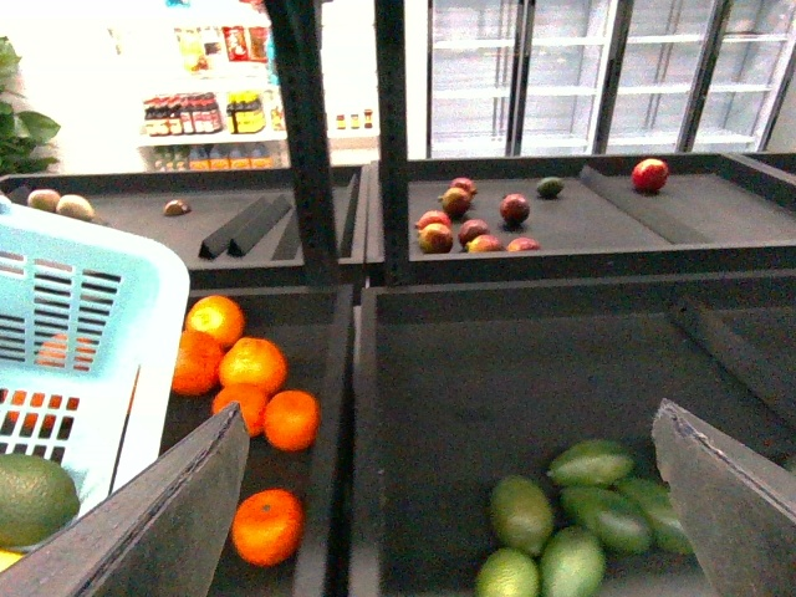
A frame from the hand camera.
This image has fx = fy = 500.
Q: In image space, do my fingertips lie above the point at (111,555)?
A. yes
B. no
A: A
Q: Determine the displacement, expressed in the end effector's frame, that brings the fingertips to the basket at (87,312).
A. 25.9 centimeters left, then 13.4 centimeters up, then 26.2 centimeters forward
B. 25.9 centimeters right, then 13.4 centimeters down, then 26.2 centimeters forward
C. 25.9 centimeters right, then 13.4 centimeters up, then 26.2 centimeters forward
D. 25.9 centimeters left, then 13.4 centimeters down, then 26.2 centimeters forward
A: D
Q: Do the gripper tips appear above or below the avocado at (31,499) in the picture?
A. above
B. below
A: A
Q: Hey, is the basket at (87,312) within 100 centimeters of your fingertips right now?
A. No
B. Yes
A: B
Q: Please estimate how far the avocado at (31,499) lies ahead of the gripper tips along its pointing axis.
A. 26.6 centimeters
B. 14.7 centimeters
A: B
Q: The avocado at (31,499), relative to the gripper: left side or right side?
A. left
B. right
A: A
